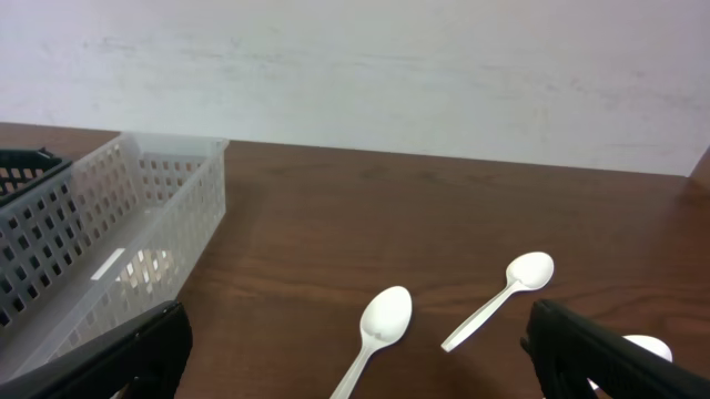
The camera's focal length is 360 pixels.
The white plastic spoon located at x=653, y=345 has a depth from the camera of 29.1 centimetres.
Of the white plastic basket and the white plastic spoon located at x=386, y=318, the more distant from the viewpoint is the white plastic basket.
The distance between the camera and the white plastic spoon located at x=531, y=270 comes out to 35.3 centimetres.
